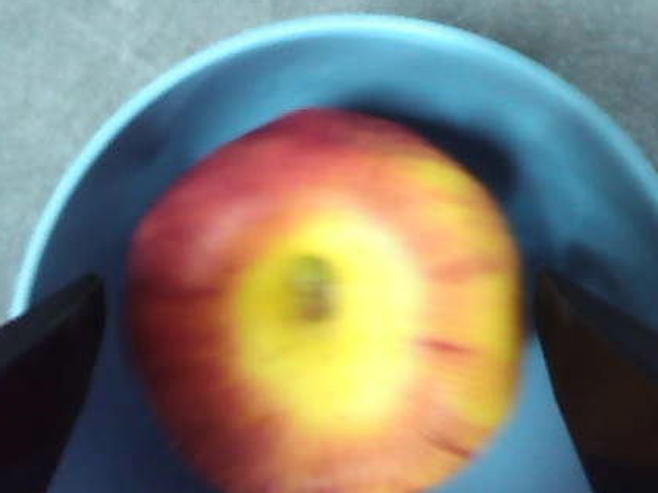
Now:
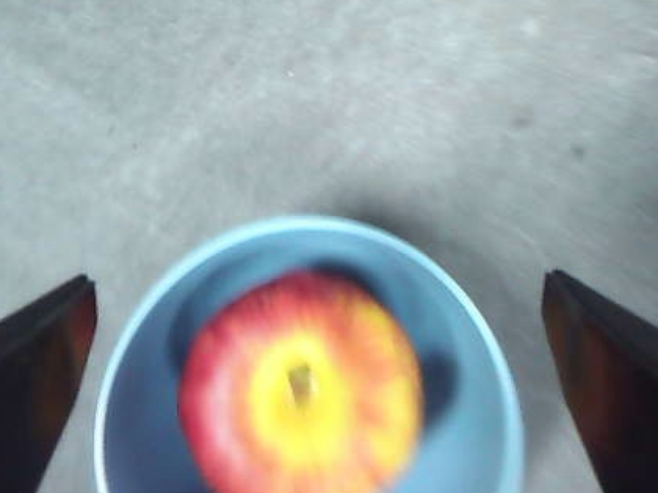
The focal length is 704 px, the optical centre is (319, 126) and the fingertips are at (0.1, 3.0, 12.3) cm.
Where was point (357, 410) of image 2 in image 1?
[412, 336]
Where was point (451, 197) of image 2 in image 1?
[569, 12]
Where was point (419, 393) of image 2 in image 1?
[519, 298]
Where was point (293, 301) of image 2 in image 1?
[308, 153]
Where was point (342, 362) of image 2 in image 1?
[385, 256]
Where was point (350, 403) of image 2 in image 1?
[398, 324]
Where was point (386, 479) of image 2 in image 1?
[471, 444]
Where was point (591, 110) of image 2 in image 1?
out of view
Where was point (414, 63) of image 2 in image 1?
out of view
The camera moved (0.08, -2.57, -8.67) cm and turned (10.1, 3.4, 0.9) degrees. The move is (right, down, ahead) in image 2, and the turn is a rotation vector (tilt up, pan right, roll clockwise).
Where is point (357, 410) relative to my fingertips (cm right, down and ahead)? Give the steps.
In image 1: (412, 336)
Lens distortion: small
With the camera's turn undone = (412, 336) rotated by (-10.1, -3.4, -0.9) degrees = (379, 477)
Shift in y = 477 - 410 = 67 px
Pixels from centre = 477 - 126 = 351 px
Depth = (focal length × move down - pixels from centre × move ahead) / shift = (704 × (-2.57) - 351 × (-8.67)) / 67 = (-1809.28 - (-3043.17)) / 67 = 1233.89 / 67 = 18.4 cm
Right of the camera = (x - centre x) × depth / focal length = (357 - 319) × 18.4 / 704 = 1.0 cm
Down from the camera = (y - centre y) × depth / focal length = (410 - 126) × 18.4 / 704 = 7.4 cm
Offset = (right, down, depth) - fingertips = (1.0, 7.4, 18.4) - (0.1, 3.0, 12.3) = (0.9, 4.4, 6.1) cm
Between the fingers? no
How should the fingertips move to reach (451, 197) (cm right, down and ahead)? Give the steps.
In image 1: (569, 12)
Lens distortion: small
With the camera's turn undone = (569, 12) rotated by (-10.1, -3.4, -0.9) degrees = (519, 135)
Shift in x = 519 - 451 = 68 px
Pixels from centre = 519 - 319 = 200 px
Depth = (focal length × move right - pixels from centre × move ahead) / shift = (704 × 0.08 - 200 × (-8.67)) / 68 = (56.32 - (-1734)) / 68 = 1790.32 / 68 = 26.3 cm
Right of the camera = (x - centre x) × depth / focal length = (451 - 319) × 26.3 / 704 = 4.9 cm
Down from the camera = (y - centre y) × depth / focal length = (197 - 126) × 26.3 / 704 = 2.7 cm
Offset = (right, down, depth) - fingertips = (4.9, 2.7, 26.3) - (0.1, 3.0, 12.3) = (4.8, -0.3, 14.0) cm
Between the fingers? no
